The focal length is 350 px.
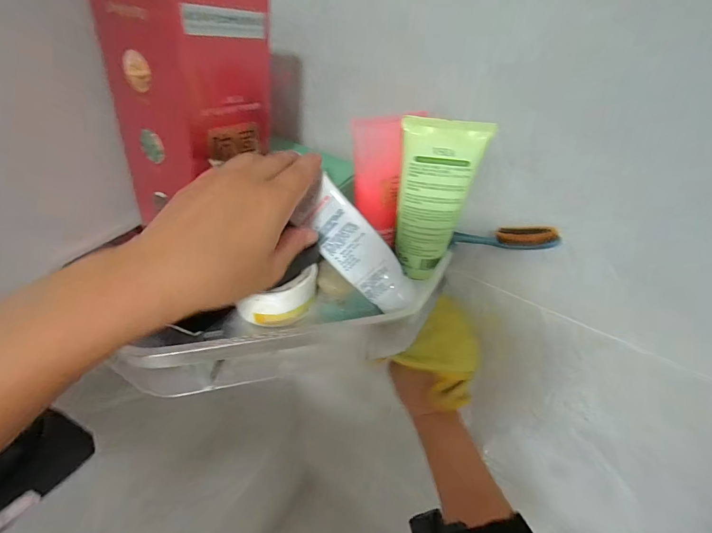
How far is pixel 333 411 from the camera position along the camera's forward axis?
130.7 cm

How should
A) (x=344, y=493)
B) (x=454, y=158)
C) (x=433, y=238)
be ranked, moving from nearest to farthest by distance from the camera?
1. (x=454, y=158)
2. (x=433, y=238)
3. (x=344, y=493)

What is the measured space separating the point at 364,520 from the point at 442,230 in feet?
4.114

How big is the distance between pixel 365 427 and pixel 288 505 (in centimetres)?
34.8

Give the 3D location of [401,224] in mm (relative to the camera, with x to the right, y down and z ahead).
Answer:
(36, -33, 279)

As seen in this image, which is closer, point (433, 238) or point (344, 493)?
point (433, 238)

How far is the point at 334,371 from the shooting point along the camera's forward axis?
1330mm

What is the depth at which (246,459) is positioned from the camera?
0.755 meters

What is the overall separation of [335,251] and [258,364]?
10.6cm

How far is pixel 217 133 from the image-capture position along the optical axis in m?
0.233

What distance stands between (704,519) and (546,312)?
28.4 cm

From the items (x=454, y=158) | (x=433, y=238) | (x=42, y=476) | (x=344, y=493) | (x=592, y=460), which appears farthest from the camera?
(x=344, y=493)

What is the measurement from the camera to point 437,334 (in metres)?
0.376

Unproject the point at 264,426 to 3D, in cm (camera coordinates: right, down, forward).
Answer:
(-20.2, 35.5, 78.3)

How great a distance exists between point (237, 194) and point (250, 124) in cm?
8.3

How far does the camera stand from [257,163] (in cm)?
21.9

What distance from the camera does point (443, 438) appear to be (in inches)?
14.61

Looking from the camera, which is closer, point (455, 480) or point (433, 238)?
point (433, 238)

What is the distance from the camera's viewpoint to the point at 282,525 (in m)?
1.142

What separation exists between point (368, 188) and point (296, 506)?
4.148ft

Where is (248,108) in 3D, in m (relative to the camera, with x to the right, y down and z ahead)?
(-0.074, -0.108, 0.242)

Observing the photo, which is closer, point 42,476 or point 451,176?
point 42,476

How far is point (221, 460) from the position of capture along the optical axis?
68.7 cm
